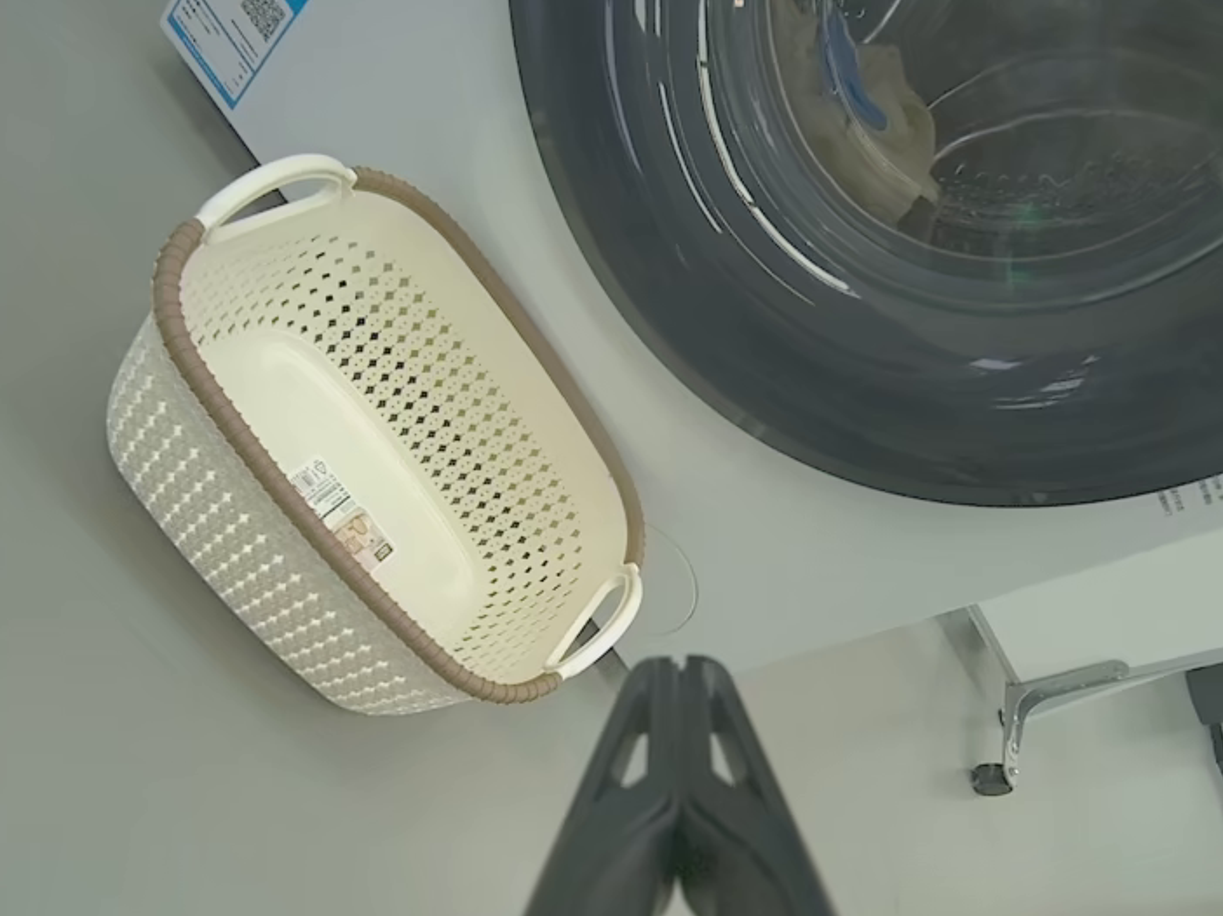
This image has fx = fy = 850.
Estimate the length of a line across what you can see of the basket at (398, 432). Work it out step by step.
True size ≈ 24.0 cm
Endpoints: (207, 583), (533, 327)
Size in the image = √((533 - 207)² + (583 - 327)²) = 415 px
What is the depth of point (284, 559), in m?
0.389
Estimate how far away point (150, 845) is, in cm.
39.6
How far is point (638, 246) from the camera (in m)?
0.439
